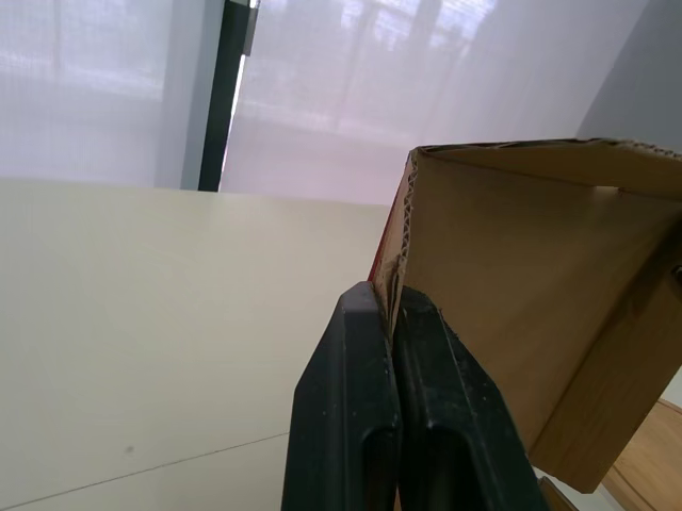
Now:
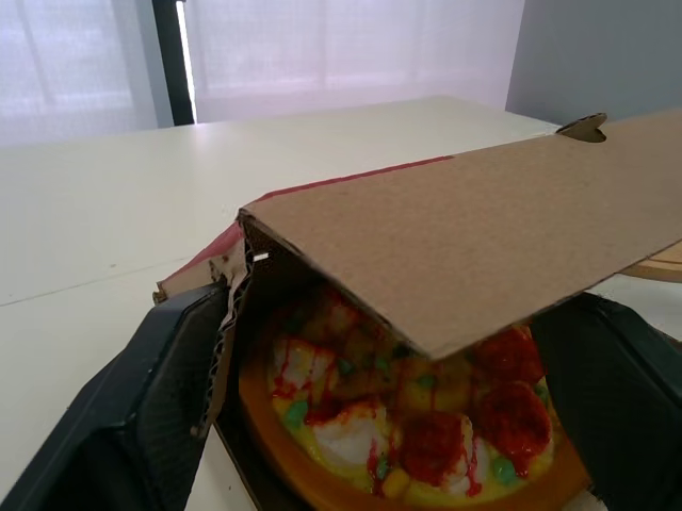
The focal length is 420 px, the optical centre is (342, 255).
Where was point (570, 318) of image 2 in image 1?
on the gripper
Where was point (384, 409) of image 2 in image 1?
out of view
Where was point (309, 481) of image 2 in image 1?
out of view
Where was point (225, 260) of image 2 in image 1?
on the gripper
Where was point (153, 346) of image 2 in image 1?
on the gripper
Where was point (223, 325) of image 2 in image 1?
on the gripper
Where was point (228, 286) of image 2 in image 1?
on the gripper
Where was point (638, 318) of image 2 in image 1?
on the gripper
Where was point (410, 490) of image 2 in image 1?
out of view
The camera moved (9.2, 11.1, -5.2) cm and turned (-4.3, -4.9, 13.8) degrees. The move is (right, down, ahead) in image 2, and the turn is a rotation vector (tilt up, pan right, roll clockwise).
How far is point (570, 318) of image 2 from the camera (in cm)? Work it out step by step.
Same point in image 1: it moves with the camera, so can't triangulate
Estimated depth ~ 7.6 cm
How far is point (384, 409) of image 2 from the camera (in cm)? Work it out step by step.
Same point in image 1: out of view, so can't triangulate
Estimated depth ~ 16.2 cm
